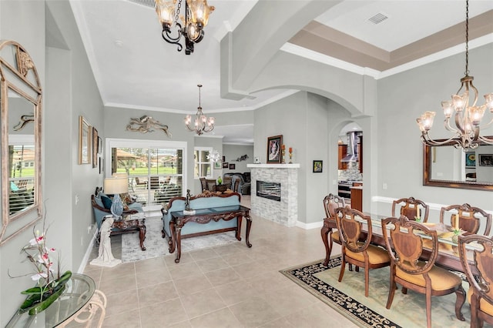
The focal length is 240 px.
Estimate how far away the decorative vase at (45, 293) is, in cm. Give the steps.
Opposite edges: (19, 312), (71, 272)
Actual size ≈ 35.2 cm
Size in the image = √((71 - 19)² + (312 - 272)²) = 66 px
Distance = focal length × actual size / size in the image = 240 × 35.2 / 66 = 128.0 cm
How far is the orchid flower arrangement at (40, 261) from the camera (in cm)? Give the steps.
Opposite edges: (34, 231), (51, 281)
Actual size ≈ 30.5 cm
Size in the image = √((51 - 34)² + (281 - 231)²) = 53 px
Distance = focal length × actual size / size in the image = 240 × 30.5 / 53 = 138.1 cm
